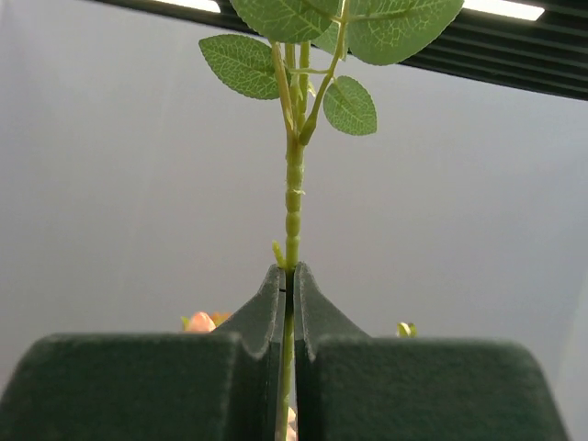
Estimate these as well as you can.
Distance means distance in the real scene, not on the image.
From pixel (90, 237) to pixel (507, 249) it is 76 cm.
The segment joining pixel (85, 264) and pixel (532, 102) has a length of 86 cm.
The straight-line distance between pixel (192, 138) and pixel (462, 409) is 67 cm.
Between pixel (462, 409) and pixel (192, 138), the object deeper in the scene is pixel (192, 138).
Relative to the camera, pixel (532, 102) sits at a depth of 60 cm.
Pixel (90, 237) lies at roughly 68 cm from the camera.
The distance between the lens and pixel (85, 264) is 69 cm.
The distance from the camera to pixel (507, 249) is 62 cm.
